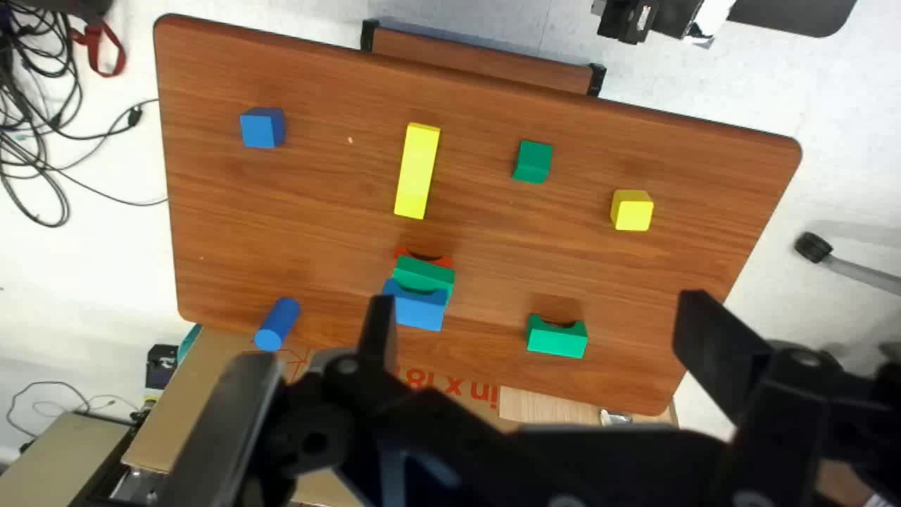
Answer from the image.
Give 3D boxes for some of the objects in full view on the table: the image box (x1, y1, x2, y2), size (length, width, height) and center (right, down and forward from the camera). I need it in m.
blue cube: [240, 108, 285, 149]; [0.030, 0.029, 0.033]; [-0.168, -0.117, 0.471] m
green cube: [513, 140, 553, 184]; [0.032, 0.029, 0.021]; [0.076, -0.083, 0.472] m
yellow cube: [611, 189, 653, 231]; [0.033, 0.030, 0.030]; [0.167, -0.042, 0.481] m
green cube: [527, 314, 588, 358]; [0.061, 0.033, 0.031]; [0.113, 0.085, 0.555] m
blue cylinder: [254, 297, 301, 351]; [0.030, 0.027, 0.061]; [-0.185, 0.074, 0.561] m

